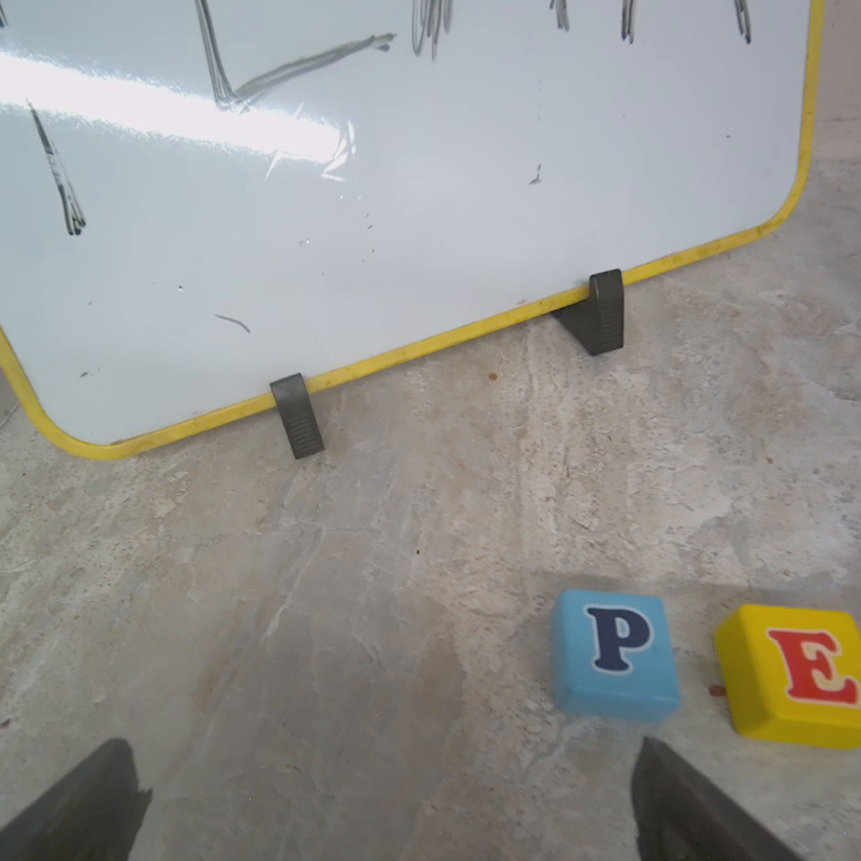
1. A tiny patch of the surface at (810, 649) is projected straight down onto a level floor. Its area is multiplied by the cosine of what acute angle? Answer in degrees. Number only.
3
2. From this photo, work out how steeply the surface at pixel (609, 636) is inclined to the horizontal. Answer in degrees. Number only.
0
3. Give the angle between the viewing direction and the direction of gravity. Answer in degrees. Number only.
40
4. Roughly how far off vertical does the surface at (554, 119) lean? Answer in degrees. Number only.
28
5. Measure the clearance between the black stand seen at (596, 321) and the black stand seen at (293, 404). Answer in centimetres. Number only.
12.0
